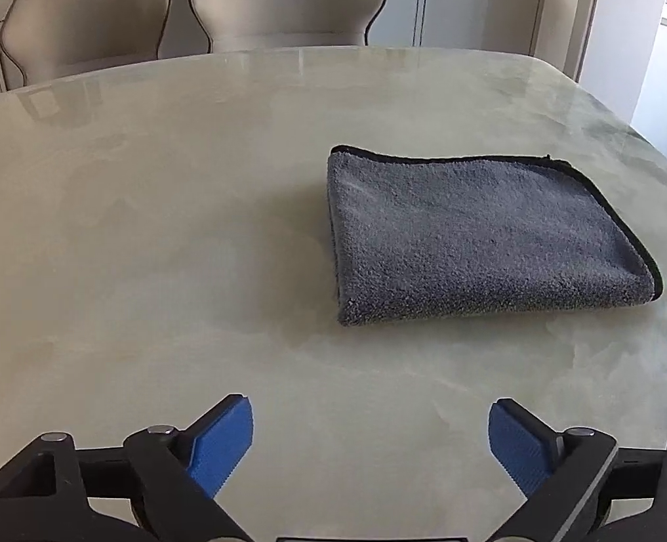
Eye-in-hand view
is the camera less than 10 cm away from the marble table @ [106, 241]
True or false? false
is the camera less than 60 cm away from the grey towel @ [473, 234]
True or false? true
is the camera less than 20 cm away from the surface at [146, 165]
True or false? false
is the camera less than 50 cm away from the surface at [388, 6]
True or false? false
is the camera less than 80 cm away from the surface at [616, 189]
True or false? true
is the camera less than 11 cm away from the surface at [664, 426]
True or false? false
